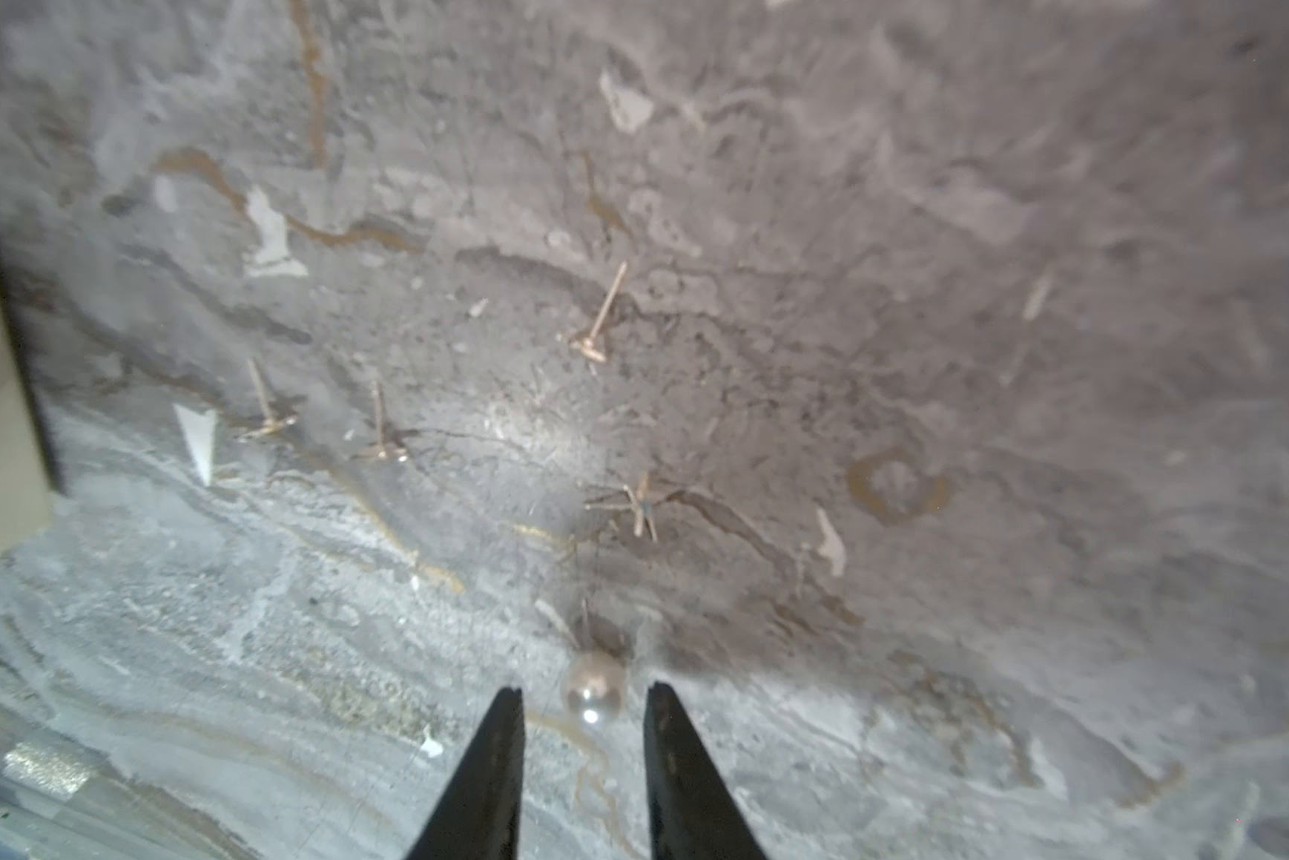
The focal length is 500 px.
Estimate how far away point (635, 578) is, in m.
0.096
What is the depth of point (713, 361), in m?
0.075
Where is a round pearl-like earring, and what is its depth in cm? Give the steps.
Location: (595, 682)
Edges: (564, 688), (624, 688)
Apparent size = 624 − 564 = 60 px
True size ≈ 1.3 cm
Depth = focal length × true size ÷ apparent size = 500 × 1.3 ÷ 60 = 10.8 cm
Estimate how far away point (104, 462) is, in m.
0.117
